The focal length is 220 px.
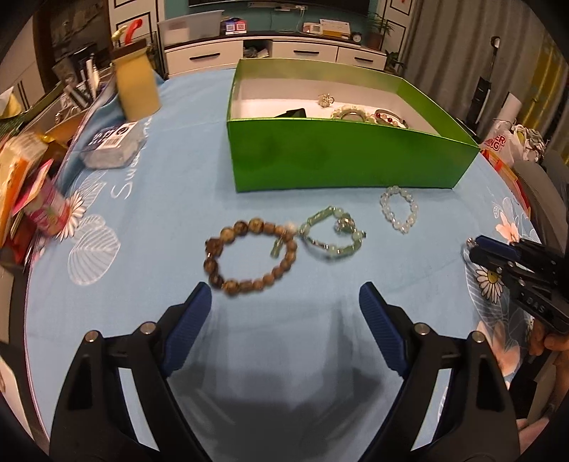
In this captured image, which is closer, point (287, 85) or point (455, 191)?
point (455, 191)

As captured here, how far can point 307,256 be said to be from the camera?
16.1 centimetres

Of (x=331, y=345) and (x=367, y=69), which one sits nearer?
(x=331, y=345)

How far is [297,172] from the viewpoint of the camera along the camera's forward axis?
0.180 metres

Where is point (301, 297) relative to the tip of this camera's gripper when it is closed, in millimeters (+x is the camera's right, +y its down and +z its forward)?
(11, 15, 13)

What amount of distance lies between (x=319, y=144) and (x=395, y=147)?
0.070m

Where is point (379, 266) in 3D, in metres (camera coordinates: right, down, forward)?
(0.075, 0.032, 0.160)

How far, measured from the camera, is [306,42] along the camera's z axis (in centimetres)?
132.9

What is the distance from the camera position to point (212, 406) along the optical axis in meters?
0.095

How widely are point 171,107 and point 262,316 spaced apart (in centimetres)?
34.6

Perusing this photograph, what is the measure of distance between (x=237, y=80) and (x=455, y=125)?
274mm

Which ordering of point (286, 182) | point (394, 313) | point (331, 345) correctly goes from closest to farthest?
point (394, 313)
point (331, 345)
point (286, 182)

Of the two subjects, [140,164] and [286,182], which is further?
[140,164]

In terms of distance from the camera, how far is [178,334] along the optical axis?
74mm

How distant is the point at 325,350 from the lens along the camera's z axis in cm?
12.3

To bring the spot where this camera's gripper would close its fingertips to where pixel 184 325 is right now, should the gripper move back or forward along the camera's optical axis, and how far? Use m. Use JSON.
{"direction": "back", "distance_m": 0.051}

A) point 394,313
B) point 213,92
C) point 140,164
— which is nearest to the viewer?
point 394,313

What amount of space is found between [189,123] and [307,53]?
1787mm

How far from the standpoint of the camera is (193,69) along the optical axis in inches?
49.58

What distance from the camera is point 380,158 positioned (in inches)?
6.83

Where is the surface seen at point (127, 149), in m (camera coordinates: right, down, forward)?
(-0.190, -0.093, 0.203)

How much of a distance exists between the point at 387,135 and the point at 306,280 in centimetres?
13.1

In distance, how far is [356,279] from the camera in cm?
15.3

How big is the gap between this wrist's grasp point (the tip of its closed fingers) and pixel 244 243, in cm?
4.9

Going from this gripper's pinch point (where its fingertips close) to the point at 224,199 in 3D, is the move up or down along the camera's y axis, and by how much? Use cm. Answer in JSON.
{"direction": "up", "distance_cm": 5.7}

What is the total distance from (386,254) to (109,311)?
9.01 inches

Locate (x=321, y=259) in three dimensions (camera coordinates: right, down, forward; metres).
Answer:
(0.027, 0.025, 0.161)
